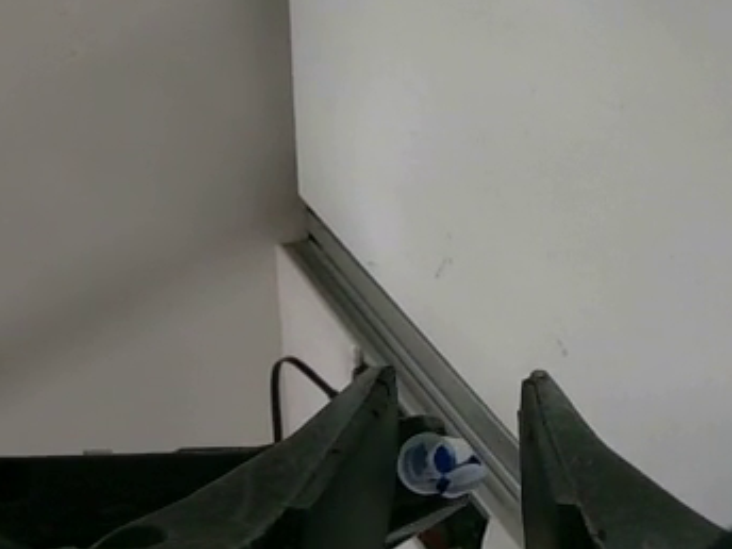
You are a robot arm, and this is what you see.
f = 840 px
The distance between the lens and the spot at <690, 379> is three hundred twenty-three millimetres.
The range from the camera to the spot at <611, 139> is three hundred thirty-nine millimetres.
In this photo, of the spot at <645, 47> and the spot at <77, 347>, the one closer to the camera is the spot at <645, 47>.
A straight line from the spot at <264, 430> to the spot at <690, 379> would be six hundred seventy millimetres long.
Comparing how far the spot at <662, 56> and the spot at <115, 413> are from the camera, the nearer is the spot at <662, 56>.
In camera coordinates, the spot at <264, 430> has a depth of nine hundred thirty-seven millimetres.
